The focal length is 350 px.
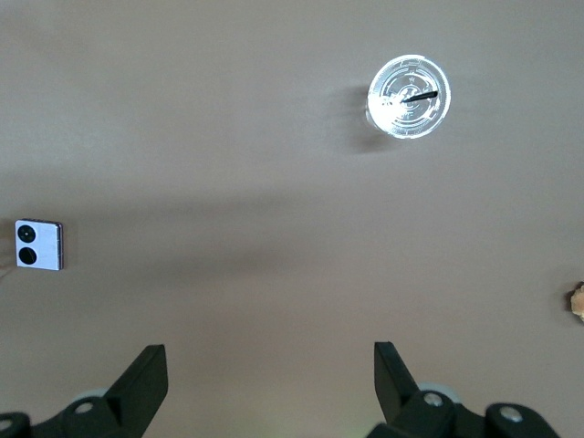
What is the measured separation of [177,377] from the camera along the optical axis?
2.174 ft

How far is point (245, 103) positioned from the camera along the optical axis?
1.848 ft

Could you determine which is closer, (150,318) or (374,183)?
(374,183)

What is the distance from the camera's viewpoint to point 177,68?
0.558 meters

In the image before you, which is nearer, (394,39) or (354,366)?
(394,39)

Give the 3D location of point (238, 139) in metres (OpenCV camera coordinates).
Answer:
(-0.090, -0.132, 0.575)

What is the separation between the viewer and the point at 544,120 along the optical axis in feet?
1.805

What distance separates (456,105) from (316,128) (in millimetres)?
223

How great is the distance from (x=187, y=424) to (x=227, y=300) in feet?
0.904

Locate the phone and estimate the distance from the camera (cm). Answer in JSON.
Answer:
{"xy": [39, 245], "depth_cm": 60.6}

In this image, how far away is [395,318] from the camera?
24.50 inches

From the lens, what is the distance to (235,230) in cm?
60.4

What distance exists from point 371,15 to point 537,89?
0.919 ft

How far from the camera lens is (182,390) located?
0.667 metres

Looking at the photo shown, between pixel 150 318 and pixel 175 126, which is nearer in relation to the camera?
pixel 175 126

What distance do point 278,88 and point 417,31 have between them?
227 mm

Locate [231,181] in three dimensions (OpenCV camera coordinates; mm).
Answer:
(-104, -65, 588)

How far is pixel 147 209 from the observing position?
1.978ft
